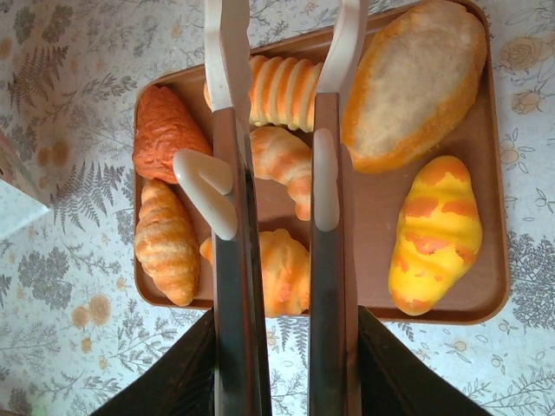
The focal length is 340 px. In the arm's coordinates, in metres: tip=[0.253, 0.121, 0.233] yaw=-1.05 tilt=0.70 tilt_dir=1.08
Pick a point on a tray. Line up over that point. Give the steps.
Tray: at (479, 295)
Going straight down, the gripper lands at: (285, 324)
Error right in the picture ≈ 0.069 m
Error up in the picture ≈ -0.018 m (measured parallel to the ground, though from here the point appears above the landing spot)
Picture right, in the arm's axes = (cos(yaw), sin(yaw)) = (cos(-1.05), sin(-1.05)) = (0.498, -0.867)
Picture up, in the arm's axes = (-sin(yaw), cos(yaw)) = (0.867, 0.498)
Move = error right × picture right + error up × picture up = 0.069 × (0.498, -0.867) + (-0.018) × (0.867, 0.498) = (0.019, -0.069) m
Goal = tip + move = (0.253, 0.121) + (0.019, -0.069) = (0.272, 0.052) m
Distance to move = √(0.019² + (-0.069)²) = 0.072 m
Lined up before moving (within 0.02 m)? 0.072 ≥ 0.02, so no
